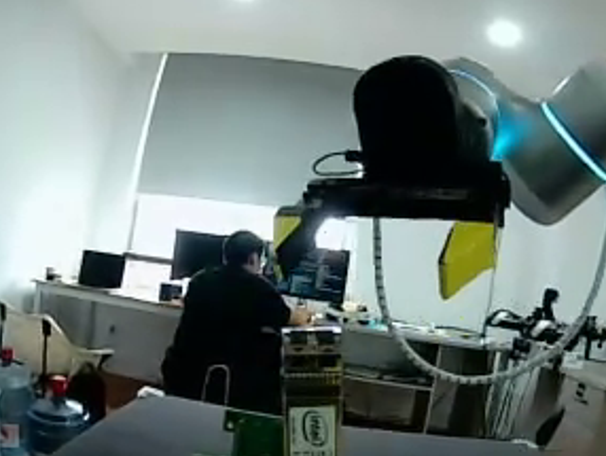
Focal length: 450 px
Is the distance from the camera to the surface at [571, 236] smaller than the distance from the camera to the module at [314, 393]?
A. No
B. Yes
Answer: A
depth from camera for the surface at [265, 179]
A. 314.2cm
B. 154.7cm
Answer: A
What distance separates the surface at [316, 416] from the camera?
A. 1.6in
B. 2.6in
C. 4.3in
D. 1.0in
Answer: C
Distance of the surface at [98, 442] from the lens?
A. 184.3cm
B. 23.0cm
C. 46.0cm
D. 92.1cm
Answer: C
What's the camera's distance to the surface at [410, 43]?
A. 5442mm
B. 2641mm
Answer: B
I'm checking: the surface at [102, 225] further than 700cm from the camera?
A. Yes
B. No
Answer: B
